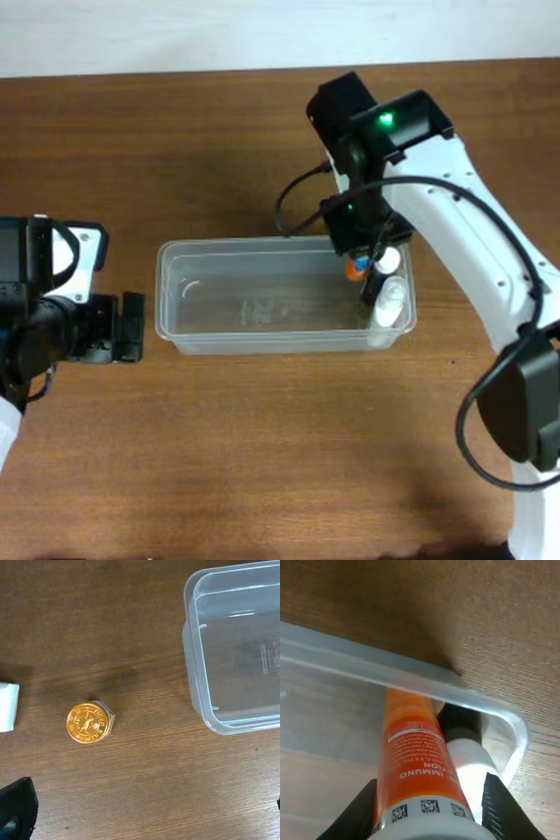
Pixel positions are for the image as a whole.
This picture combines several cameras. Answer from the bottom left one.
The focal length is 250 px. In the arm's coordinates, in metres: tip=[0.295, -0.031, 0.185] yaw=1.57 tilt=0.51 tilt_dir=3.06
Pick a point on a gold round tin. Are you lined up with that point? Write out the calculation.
Gold round tin: pixel (90, 723)
Going straight down, the gripper lands at: (152, 738)
Offset right in the picture ≈ -0.059 m
Offset up in the picture ≈ 0.020 m
Picture right, in the arm's axes = (cos(yaw), sin(yaw)) = (cos(1.57), sin(1.57)) = (0.001, 1.000)
Picture up, in the arm's axes = (-sin(yaw), cos(yaw)) = (-1.000, 0.001)
Move = offset right · picture right + offset up · picture up = -0.059 · (0.001, 1.000) + 0.020 · (-1.000, 0.001) = (-0.020, -0.059) m
Target = tip + move = (0.295, -0.031) + (-0.020, -0.059) = (0.275, -0.090) m
Length of the move = √((-0.020)² + (-0.059)²) = 0.062 m
Lined up (within 0.02 m)? 0.062 ≥ 0.02, so no
